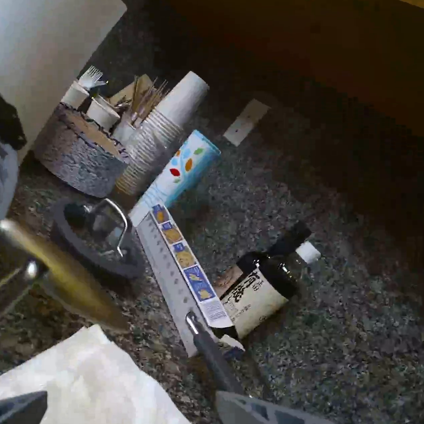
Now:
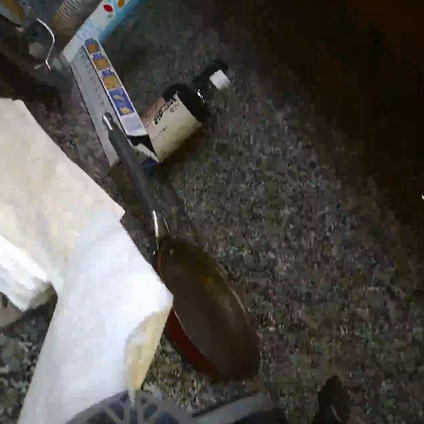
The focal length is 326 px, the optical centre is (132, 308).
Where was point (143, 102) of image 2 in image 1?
[212, 265]
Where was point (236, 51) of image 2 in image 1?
[314, 209]
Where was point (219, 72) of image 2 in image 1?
[306, 243]
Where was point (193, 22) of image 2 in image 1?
[261, 177]
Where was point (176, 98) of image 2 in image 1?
[259, 274]
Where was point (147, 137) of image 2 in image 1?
[231, 327]
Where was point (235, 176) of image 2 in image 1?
[330, 354]
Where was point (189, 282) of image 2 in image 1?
out of view
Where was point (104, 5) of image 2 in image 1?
[170, 169]
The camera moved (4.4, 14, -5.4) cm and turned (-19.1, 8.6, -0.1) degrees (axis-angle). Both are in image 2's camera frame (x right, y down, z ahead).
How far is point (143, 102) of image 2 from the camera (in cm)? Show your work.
Match in image 1: (212, 265)
Lens distortion: too large to triangulate
Depth ≈ 70.4 cm
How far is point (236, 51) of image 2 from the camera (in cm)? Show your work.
Match in image 1: (314, 209)
Lens distortion: too large to triangulate
Depth ≈ 55.4 cm
